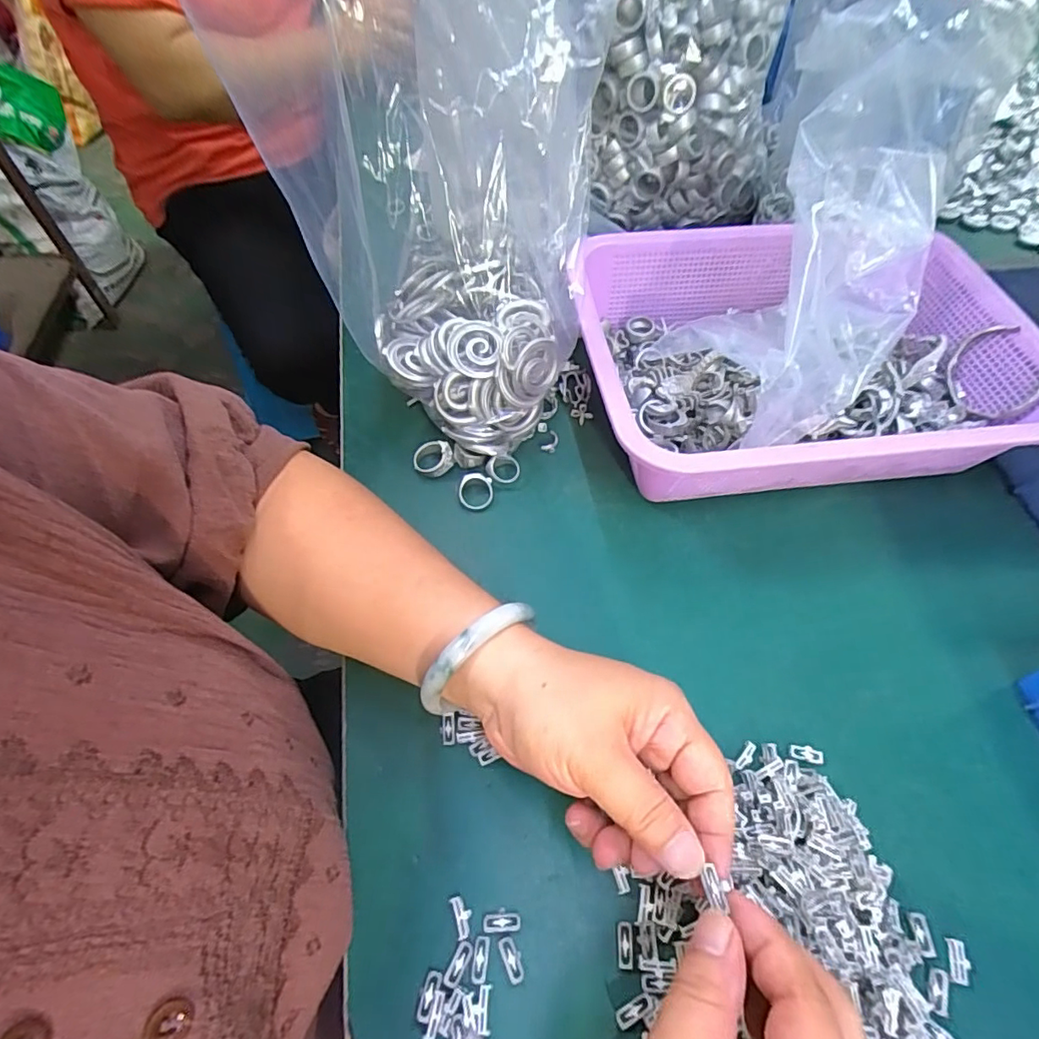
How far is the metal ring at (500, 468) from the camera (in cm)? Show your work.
Edges: (485, 469), (520, 469)
Physical size ~ 2.4 cm
Size in the image = 520 - 485 = 35 px
Focal length ~ 550 px
Distance = focal length * physical size / size in the image = 550 * 2.4 / 35 = 37.7 cm
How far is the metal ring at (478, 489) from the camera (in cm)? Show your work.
Edges: (476, 471), (476, 512)
Physical size ~ 2.8 cm
Size in the image = 512 - 471 = 41 px
Distance = focal length * physical size / size in the image = 550 * 2.8 / 41 = 37.6 cm
